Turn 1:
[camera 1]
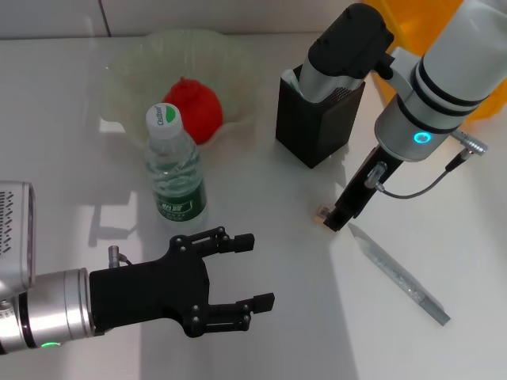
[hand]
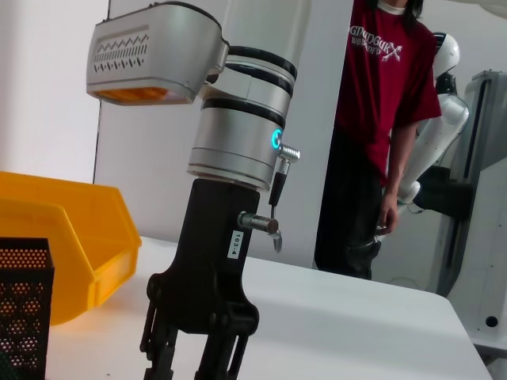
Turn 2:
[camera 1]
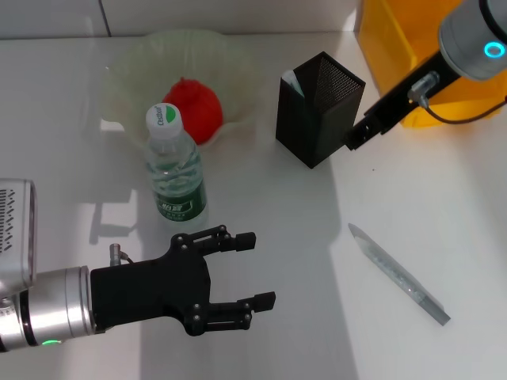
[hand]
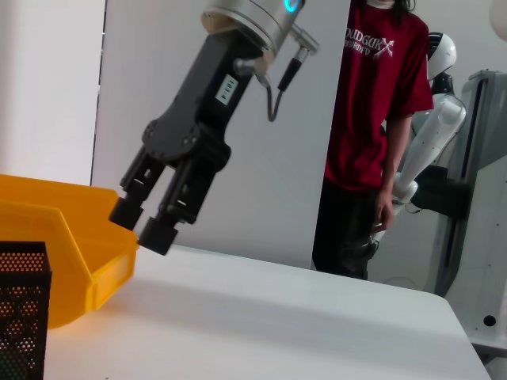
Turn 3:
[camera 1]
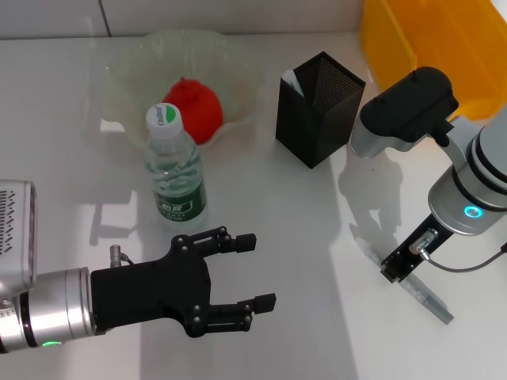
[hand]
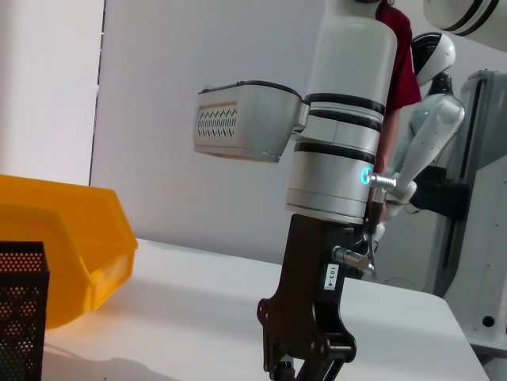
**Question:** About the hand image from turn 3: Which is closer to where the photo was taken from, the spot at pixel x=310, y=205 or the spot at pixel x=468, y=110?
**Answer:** The spot at pixel x=310, y=205

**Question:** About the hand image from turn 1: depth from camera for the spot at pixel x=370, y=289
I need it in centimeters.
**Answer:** Approx. 69 centimetres

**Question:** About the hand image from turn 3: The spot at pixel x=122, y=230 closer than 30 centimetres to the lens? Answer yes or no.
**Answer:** No

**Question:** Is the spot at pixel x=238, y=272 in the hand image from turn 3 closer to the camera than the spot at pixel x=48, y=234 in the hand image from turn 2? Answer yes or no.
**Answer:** No

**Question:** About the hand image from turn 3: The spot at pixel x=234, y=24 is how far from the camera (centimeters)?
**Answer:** Approx. 77 centimetres

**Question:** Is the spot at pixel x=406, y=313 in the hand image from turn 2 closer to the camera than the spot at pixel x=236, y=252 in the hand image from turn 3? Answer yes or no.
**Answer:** Yes

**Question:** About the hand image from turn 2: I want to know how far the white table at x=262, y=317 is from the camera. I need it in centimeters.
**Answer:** Approx. 54 centimetres

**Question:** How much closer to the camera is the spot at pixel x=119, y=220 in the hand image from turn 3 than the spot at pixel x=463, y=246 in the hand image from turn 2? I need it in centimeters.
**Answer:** 130 centimetres

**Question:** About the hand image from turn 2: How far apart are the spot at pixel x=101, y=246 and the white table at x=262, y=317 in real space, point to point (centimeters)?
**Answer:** Approx. 20 centimetres

